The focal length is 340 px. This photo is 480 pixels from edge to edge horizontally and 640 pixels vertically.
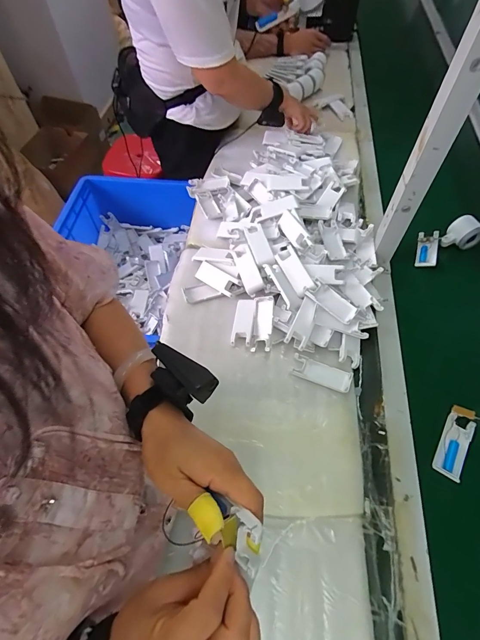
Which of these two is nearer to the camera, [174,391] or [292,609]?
[174,391]

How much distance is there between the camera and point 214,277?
688mm

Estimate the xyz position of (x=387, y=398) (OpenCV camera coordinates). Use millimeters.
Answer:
(254, 135, 582)

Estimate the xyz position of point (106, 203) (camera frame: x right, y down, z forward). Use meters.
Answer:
(-0.403, -0.350, 1.017)

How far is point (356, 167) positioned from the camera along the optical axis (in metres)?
0.838

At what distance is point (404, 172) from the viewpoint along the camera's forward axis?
23.11 inches

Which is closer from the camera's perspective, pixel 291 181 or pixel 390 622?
pixel 390 622

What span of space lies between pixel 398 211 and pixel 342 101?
0.621 meters

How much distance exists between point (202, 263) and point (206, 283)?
4.2 centimetres

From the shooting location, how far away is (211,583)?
0.783 feet

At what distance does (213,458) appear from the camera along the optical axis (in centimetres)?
28.4

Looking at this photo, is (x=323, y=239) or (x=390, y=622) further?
(x=323, y=239)

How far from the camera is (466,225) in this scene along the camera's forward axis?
2.398 ft

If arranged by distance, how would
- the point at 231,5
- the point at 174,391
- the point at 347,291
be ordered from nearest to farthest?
the point at 174,391 → the point at 347,291 → the point at 231,5

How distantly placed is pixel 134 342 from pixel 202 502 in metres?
0.186

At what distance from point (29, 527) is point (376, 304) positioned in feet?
1.948

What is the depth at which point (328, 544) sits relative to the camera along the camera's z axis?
47.2 cm

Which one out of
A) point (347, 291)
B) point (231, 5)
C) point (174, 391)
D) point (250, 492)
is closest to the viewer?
point (250, 492)

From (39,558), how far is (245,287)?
0.507 m

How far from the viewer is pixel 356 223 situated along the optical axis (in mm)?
737

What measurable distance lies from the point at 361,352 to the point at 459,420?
0.183m

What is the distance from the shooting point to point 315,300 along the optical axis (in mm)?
621

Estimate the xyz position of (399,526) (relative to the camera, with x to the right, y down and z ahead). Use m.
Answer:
(0.231, 0.298, 0.488)
